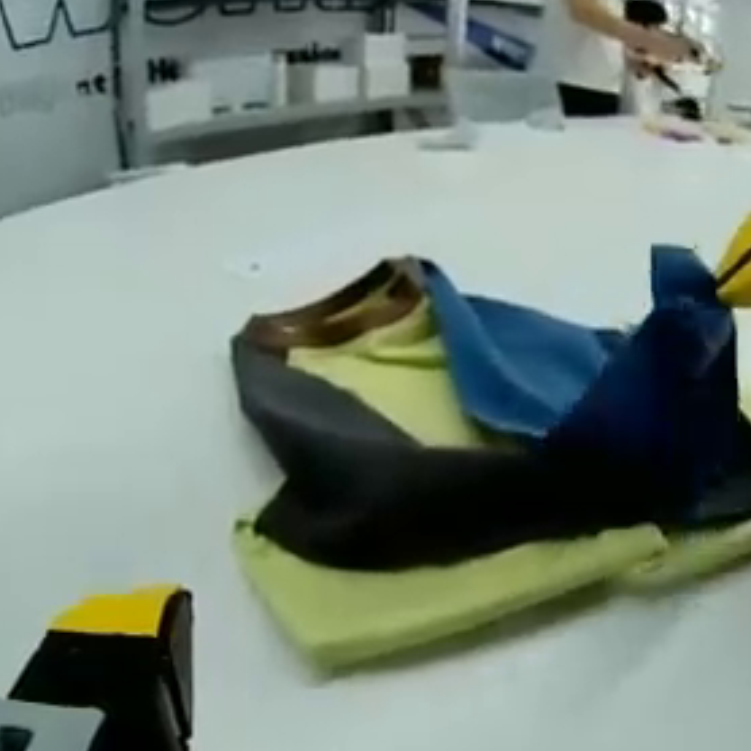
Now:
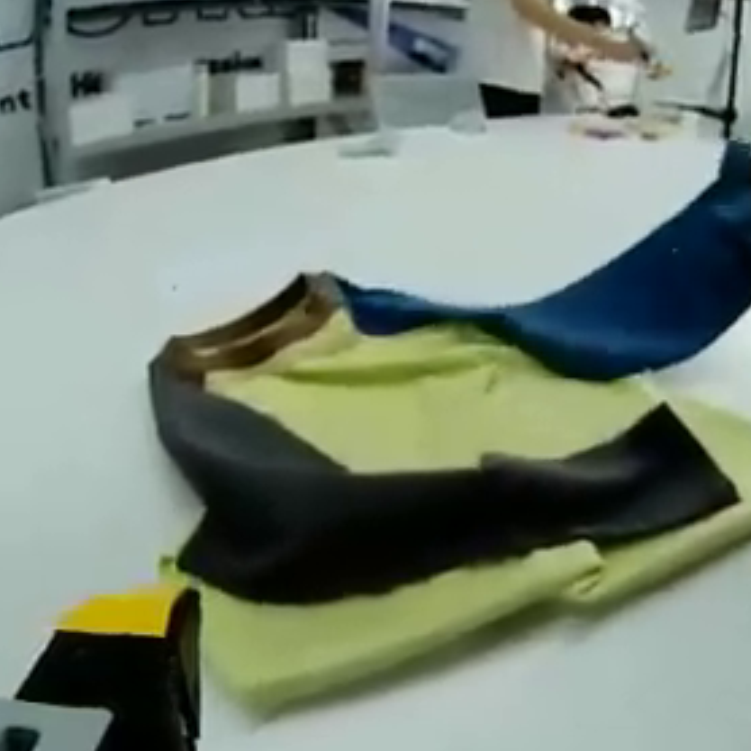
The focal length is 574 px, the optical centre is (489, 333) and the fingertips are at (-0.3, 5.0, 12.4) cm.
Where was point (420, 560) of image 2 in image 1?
[487, 535]
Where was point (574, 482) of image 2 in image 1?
[639, 466]
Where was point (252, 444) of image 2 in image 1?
[332, 416]
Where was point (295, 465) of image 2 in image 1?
[373, 438]
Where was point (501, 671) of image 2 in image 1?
[559, 646]
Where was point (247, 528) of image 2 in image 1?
[323, 496]
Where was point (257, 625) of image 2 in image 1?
[327, 588]
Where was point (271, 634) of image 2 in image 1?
[339, 597]
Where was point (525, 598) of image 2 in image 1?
[588, 576]
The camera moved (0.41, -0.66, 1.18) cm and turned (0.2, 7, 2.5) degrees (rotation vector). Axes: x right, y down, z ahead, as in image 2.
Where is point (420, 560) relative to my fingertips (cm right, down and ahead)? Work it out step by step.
In image 1: (487, 535)
Lens distortion: too large to triangulate
Depth ≈ 23.9 cm
Right of the camera ≈ -3.1 cm
Down from the camera ≈ 10.0 cm
Offset = (right, down, depth) - fingertips = (-3.1, 10.0, 23.9) - (-0.3, 5.0, 12.4) = (-2.8, 5.0, 11.5) cm
Between the fingers? no
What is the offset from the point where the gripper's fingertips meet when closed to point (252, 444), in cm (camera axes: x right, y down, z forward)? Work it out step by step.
In image 1: (332, 416)
Lens distortion: too large to triangulate
Depth ≈ 27.9 cm
Right of the camera ≈ -12.5 cm
Down from the camera ≈ 5.8 cm
Offset = (right, down, depth) - fingertips = (-12.5, 5.8, 27.9) - (-0.3, 5.0, 12.4) = (-12.2, 0.8, 15.5) cm
Between the fingers? no
